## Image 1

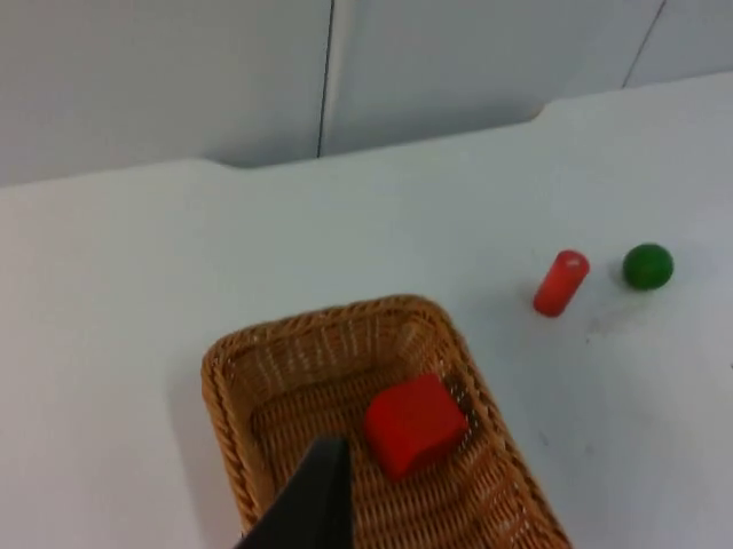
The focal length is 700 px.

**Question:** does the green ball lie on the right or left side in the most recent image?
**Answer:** Right.

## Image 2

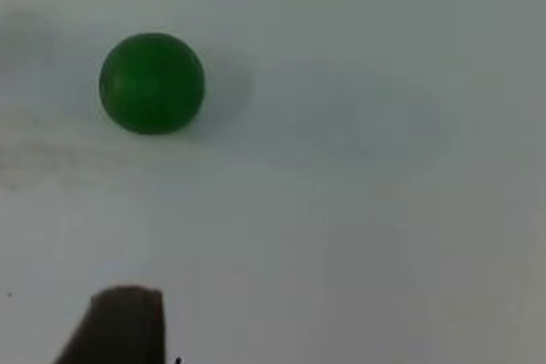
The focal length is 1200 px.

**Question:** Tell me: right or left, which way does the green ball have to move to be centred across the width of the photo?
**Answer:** Right.

